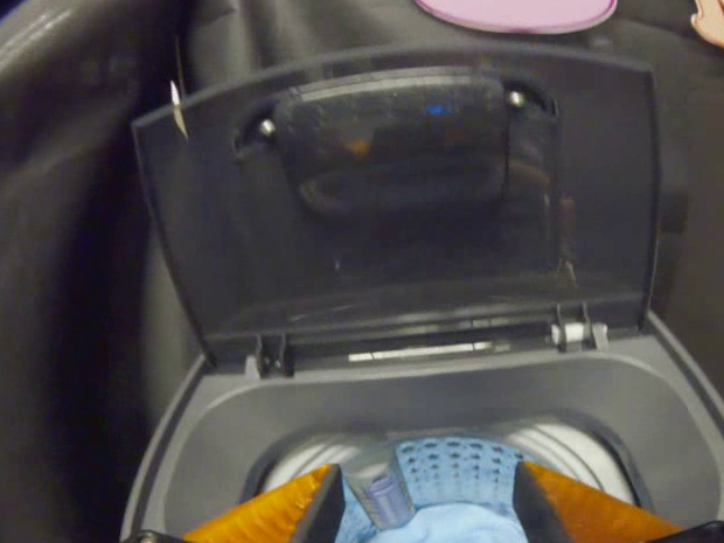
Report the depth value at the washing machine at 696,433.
From the lens, the washing machine at 696,433 is about 0.134 metres away.

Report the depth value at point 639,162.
From the lens, point 639,162 is about 0.192 metres away.

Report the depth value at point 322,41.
From the lens, point 322,41 is about 0.391 metres away.

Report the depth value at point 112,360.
From the lens, point 112,360 is about 0.329 metres away.

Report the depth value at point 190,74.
From the lens, point 190,74 is about 0.379 metres away.

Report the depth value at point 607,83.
From the lens, point 607,83 is about 0.176 metres away.

